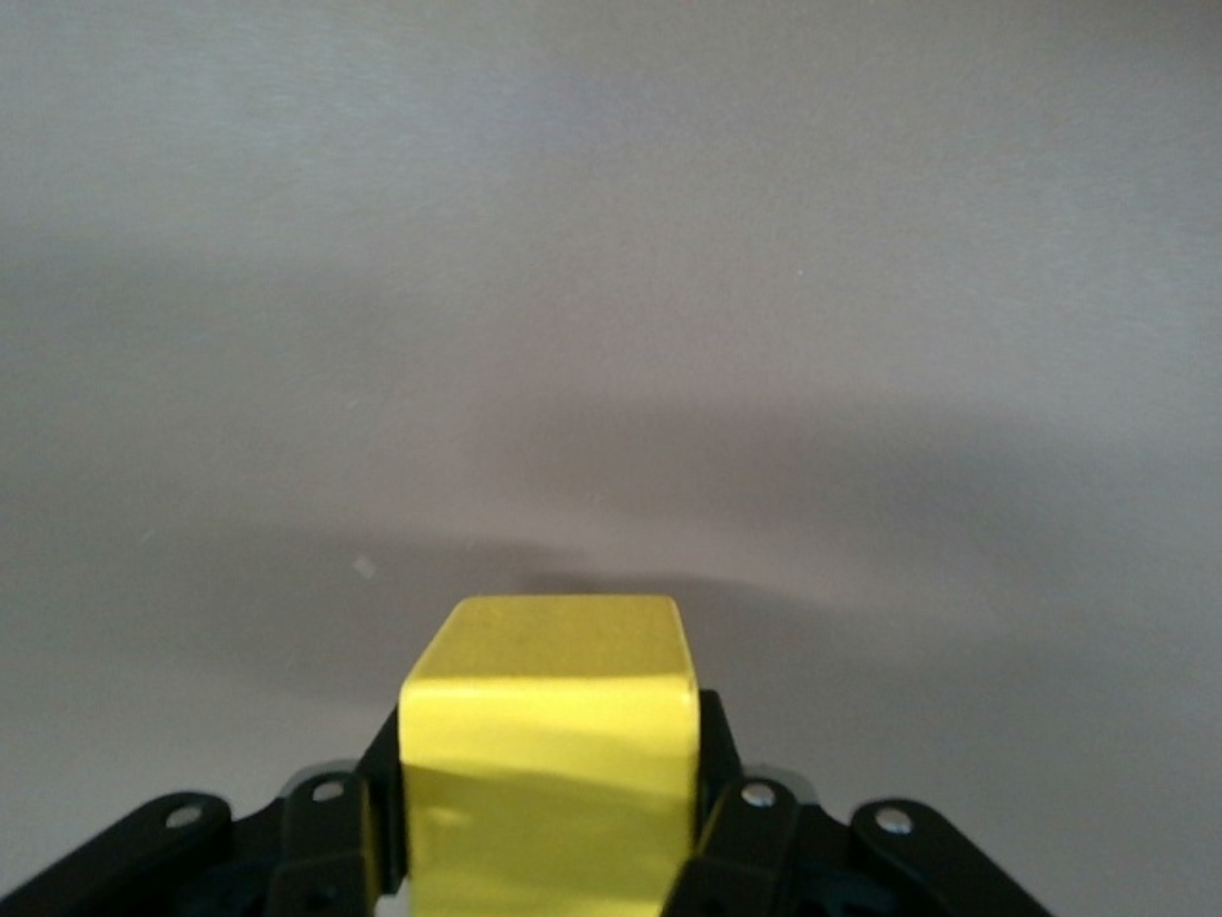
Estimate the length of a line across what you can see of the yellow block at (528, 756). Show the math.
True size ≈ 5.0 cm
Edges: (401, 756), (695, 756)
Size in pixels = 695 - 401 = 294 px
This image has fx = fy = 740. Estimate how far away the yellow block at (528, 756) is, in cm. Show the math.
Depth = focal length · true size / size in pixels = 740 · 5.0 / 294 = 12.6 cm
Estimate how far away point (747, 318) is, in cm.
18.8
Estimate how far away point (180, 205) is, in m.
0.18
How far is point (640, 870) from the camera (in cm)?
12.9
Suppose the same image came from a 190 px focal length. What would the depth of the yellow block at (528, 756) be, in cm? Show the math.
Depth = focal length · true size / size in pixels = 190 · 5.0 / 294 = 3.2 cm
